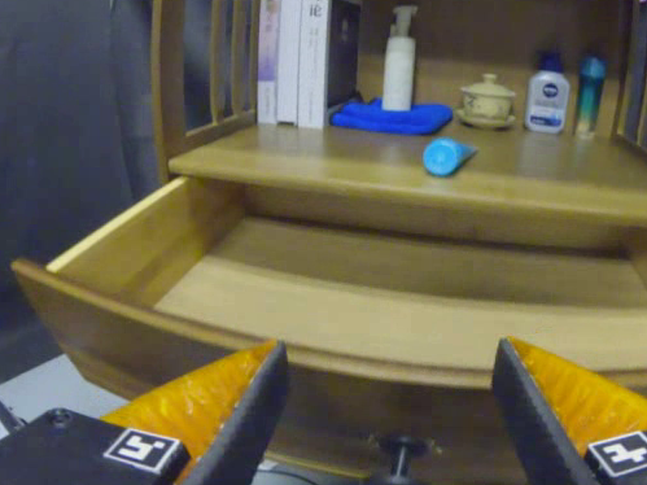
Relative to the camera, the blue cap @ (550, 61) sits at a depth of 47.6 cm.
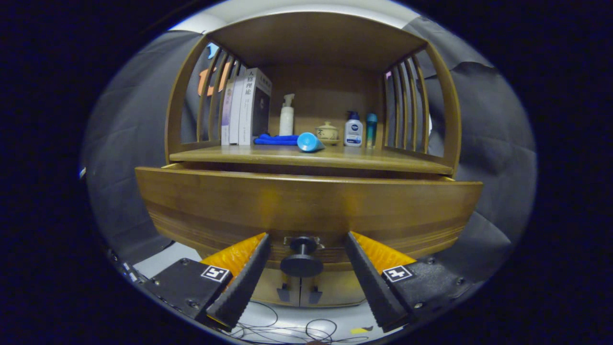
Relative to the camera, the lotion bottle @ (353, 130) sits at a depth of 48.0 cm.
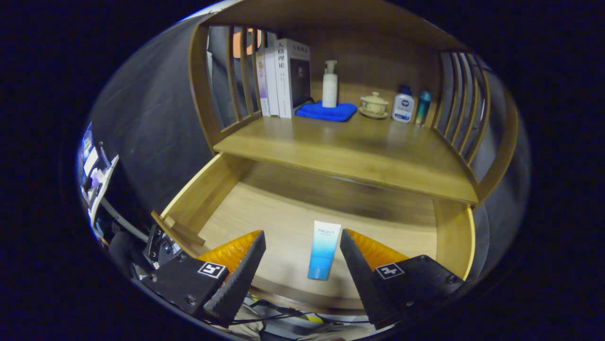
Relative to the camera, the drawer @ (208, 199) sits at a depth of 26.0 cm.
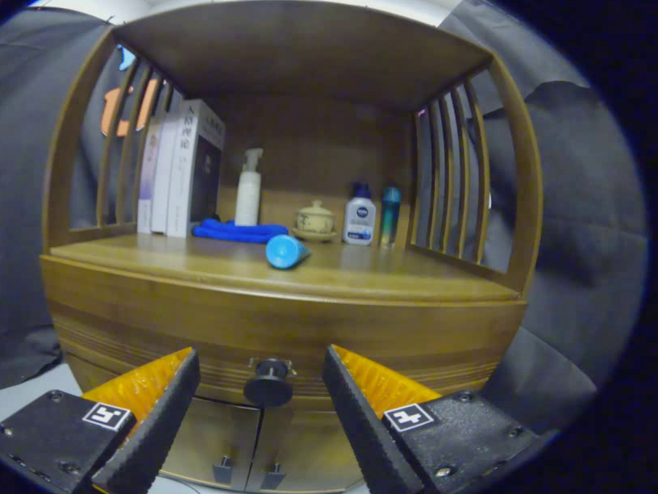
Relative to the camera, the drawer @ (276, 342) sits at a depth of 19.1 cm.
